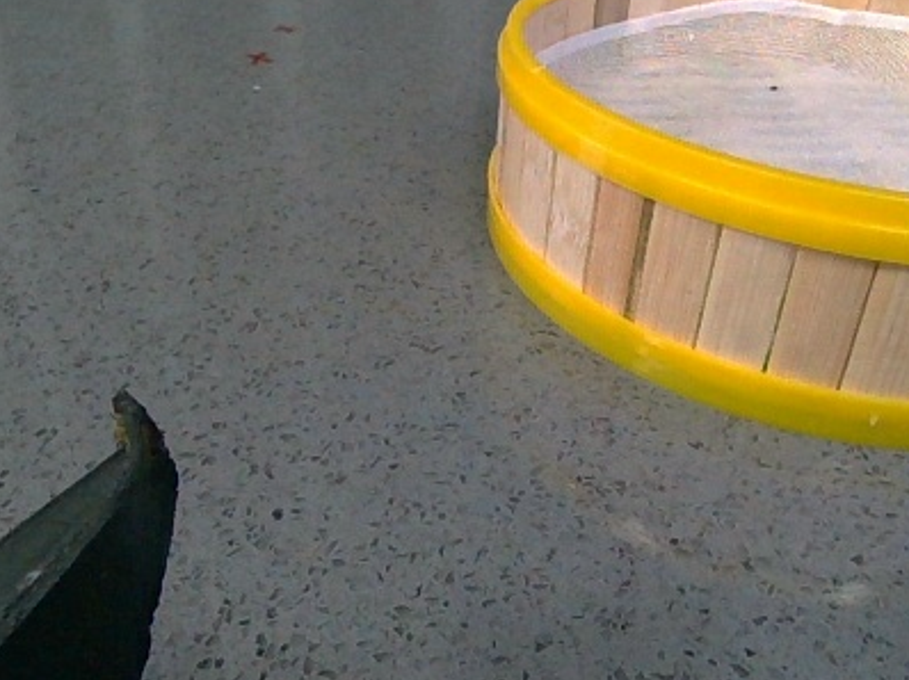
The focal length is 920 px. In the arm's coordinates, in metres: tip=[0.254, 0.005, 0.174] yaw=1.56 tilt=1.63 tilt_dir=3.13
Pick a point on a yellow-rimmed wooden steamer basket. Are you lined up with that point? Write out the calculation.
Yellow-rimmed wooden steamer basket: pixel (809, 304)
Spot straight below the gripper: below the image
Offset right in the image ≈ 0.070 m
Offset up in the image ≈ 0.100 m
Image right, in the arm's axes = (cos(yaw), sin(yaw)) = (cos(1.56), sin(1.56)) = (0.011, 1.000)
Image up, in the arm's axes = (-sin(yaw), cos(yaw)) = (-1.000, 0.011)
Move = offset right × image right + offset up × image up = 0.070 × (0.011, 1.000) + 0.100 × (-1.000, 0.011) = (-0.099, 0.071) m
Goal = tip + move = (0.254, 0.005) + (-0.099, 0.071) = (0.155, 0.076) m
Distance to move = √((-0.099)² + 0.071²) = 0.122 m
Lined up (within 0.02 m)? 0.122 ≥ 0.02, so no
